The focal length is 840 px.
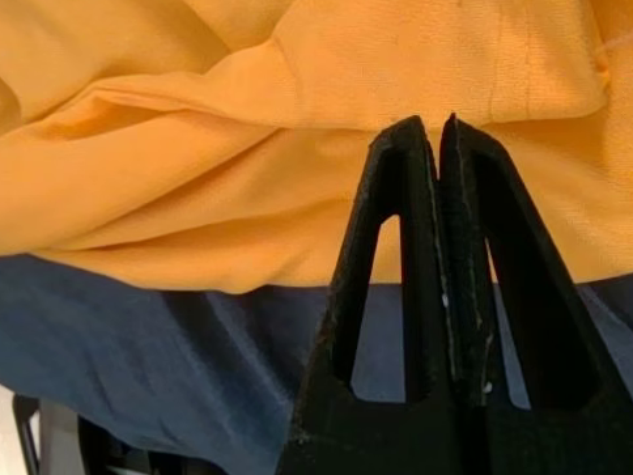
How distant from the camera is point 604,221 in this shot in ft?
0.557

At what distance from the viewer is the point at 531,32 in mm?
154

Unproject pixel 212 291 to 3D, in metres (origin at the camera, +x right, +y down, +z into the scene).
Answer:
(-0.029, 0.014, 0.240)

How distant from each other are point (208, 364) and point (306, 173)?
0.092m

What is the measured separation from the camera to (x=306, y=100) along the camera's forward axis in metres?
0.182

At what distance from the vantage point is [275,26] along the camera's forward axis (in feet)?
0.669

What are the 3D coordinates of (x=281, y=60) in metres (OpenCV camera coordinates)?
(-0.007, -0.040, 0.189)

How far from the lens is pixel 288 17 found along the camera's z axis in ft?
0.614

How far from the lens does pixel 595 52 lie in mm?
159

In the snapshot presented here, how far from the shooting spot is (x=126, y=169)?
0.733 ft

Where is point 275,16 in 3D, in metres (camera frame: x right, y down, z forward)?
(-0.010, -0.054, 0.203)

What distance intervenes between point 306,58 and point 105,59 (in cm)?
7.8

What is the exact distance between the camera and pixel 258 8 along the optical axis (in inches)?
8.02

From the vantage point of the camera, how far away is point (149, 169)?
219 millimetres

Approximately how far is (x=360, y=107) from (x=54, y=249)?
0.422 feet
